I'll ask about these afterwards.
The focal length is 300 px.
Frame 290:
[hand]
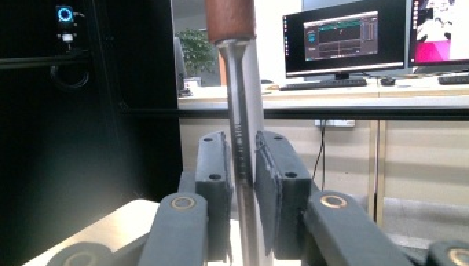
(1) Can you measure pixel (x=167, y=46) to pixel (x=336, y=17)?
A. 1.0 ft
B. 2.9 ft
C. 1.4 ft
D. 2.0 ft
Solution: B
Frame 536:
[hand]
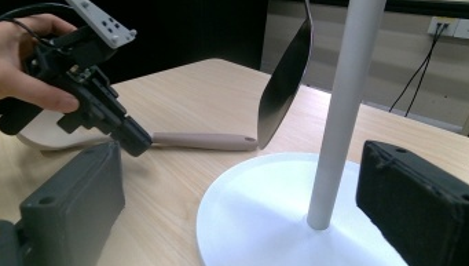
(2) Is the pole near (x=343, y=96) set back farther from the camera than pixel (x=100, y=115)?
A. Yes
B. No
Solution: B
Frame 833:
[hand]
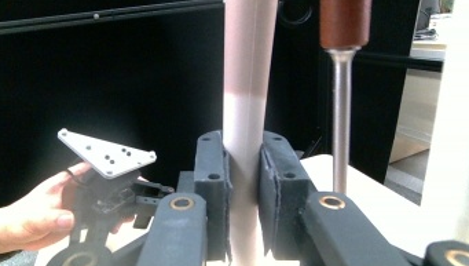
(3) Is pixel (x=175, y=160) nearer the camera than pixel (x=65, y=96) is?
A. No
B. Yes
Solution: A
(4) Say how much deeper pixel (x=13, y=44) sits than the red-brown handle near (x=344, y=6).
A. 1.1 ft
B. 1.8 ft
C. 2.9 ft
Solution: C
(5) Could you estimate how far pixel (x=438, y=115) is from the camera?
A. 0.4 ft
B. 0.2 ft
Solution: A
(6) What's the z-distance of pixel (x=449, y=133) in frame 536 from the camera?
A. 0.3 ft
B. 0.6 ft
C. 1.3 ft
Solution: C
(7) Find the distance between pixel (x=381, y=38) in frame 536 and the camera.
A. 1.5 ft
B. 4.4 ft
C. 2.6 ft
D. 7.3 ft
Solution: B
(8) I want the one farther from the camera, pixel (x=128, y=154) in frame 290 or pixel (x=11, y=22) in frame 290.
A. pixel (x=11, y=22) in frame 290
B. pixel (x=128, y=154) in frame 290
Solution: B
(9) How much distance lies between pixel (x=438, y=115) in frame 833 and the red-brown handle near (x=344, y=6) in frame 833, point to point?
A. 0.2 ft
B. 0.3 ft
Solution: A
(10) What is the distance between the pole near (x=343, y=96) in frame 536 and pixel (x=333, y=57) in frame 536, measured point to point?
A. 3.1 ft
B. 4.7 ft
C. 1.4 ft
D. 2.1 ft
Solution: B
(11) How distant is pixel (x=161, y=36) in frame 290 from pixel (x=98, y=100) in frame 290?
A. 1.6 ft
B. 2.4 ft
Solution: A
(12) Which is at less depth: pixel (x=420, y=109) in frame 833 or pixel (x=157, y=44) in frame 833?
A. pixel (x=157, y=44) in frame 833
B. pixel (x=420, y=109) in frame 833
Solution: A
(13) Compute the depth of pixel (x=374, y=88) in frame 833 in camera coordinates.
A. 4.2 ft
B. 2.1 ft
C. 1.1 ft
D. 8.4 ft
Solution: A
